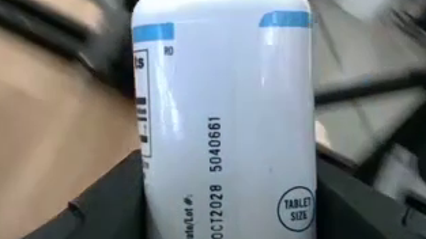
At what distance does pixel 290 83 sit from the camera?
85 millimetres

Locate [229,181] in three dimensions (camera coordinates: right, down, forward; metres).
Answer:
(0.003, 0.011, 0.083)

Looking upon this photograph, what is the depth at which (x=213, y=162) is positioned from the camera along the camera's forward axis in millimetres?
83

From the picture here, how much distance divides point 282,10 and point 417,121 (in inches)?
21.92

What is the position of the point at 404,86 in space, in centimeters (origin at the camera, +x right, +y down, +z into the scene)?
(23.5, -4.1, 55.1)

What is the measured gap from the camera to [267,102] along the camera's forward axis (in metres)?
0.083

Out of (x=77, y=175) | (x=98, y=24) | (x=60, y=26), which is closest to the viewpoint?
(x=77, y=175)

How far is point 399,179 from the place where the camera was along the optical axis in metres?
0.603

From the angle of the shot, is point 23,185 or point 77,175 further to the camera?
point 77,175

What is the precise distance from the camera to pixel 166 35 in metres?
0.083

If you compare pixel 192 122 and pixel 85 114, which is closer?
pixel 192 122

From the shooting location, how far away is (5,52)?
1.632 feet

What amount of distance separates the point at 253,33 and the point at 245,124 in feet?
0.056

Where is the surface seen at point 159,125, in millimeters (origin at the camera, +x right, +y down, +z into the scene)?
(-10, 1, 85)

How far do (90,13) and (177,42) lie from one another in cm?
61.7

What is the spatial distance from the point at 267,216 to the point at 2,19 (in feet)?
1.754

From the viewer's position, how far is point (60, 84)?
1.655 ft

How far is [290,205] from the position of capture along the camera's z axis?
0.282 feet

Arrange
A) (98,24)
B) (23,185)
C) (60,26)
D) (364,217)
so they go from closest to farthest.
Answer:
1. (364,217)
2. (23,185)
3. (60,26)
4. (98,24)

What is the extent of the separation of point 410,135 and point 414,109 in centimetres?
3.8

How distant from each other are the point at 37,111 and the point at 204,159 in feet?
1.359

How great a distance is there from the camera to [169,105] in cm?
8.4

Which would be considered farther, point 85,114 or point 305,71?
point 85,114
